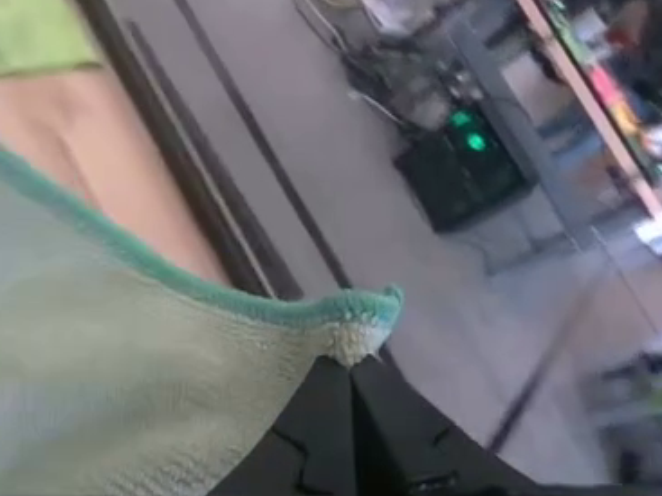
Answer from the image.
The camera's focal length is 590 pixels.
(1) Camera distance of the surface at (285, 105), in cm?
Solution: approximately 250 centimetres
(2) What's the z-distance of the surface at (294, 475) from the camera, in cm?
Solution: approximately 6 centimetres
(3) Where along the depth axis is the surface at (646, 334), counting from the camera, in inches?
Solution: approximately 166 inches
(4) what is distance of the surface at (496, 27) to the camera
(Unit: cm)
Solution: approximately 311 centimetres
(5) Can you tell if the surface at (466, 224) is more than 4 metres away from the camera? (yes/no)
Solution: no
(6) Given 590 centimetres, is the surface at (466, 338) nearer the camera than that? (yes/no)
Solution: yes
